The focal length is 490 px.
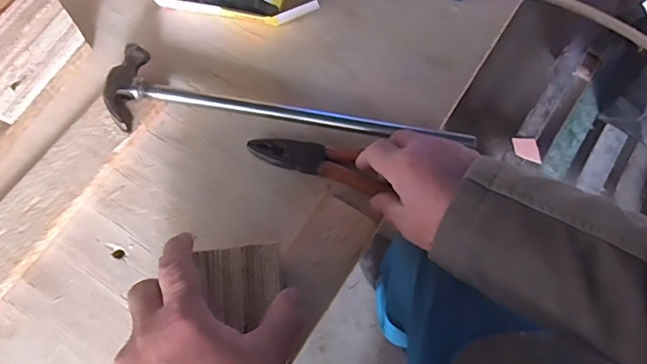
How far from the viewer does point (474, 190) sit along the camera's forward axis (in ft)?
1.16

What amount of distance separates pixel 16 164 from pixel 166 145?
15.6 centimetres

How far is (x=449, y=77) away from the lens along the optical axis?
1.769 feet

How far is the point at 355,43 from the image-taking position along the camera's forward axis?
55.2 cm

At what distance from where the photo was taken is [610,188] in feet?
3.47

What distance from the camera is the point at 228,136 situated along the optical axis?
50.2 centimetres

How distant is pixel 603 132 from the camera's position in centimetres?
108.8

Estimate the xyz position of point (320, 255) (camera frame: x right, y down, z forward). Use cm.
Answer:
(-0.3, 6.6, 44.1)

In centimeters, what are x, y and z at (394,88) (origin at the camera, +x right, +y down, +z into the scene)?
(7.7, -10.1, 53.3)

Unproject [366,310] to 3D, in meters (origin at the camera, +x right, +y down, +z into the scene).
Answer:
(0.092, 0.279, 1.067)

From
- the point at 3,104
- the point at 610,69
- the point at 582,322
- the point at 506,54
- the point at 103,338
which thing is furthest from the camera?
the point at 506,54

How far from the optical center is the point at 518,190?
1.151 feet

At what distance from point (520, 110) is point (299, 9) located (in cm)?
90.4

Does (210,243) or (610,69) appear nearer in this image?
(210,243)

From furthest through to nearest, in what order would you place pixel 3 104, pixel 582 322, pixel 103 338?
1. pixel 3 104
2. pixel 103 338
3. pixel 582 322

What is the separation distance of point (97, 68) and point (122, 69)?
0.08m

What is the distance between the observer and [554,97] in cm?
113.7

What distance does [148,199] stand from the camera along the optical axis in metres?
0.47

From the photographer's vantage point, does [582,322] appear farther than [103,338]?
No

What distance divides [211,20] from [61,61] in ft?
0.54

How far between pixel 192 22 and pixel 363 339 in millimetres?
745

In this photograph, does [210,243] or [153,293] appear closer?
[153,293]

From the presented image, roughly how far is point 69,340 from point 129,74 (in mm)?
256
